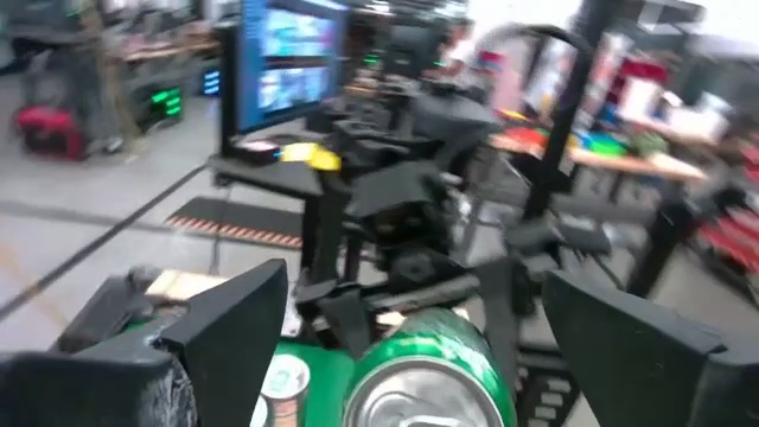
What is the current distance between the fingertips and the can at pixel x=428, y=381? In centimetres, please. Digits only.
3.5
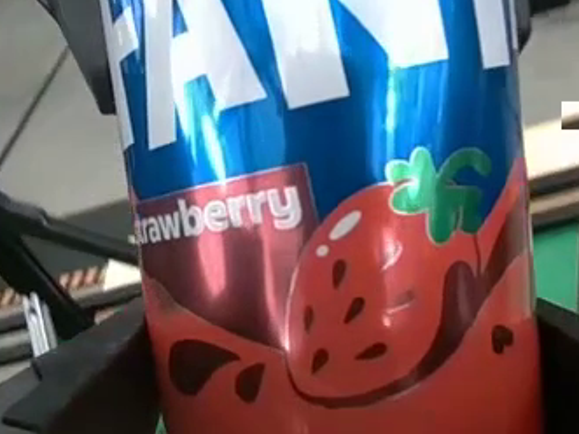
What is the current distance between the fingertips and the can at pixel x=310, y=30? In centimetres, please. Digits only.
5.8
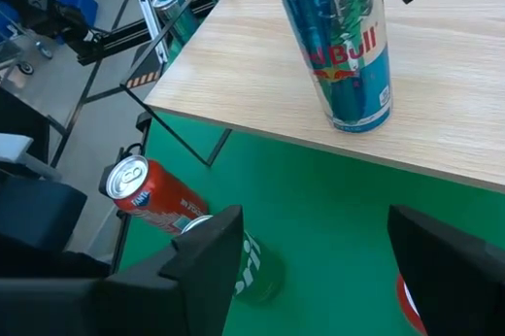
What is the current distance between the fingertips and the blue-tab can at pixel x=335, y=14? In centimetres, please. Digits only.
10.3
